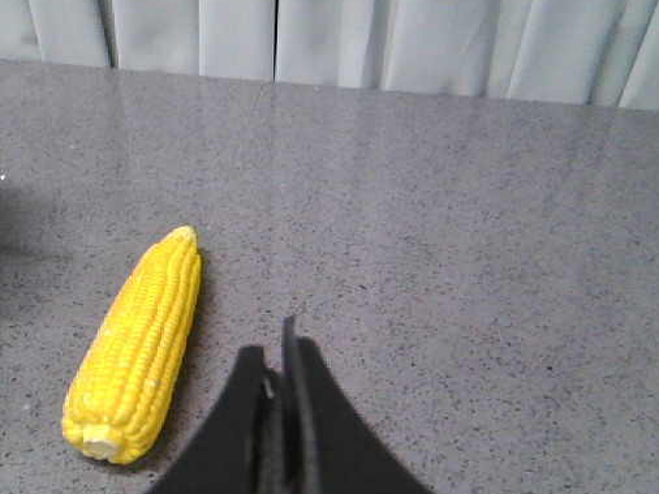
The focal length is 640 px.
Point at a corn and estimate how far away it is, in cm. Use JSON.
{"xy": [141, 343], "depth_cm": 34.2}
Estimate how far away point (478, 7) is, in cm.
68.4
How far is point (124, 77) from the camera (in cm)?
75.9
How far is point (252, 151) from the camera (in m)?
0.617
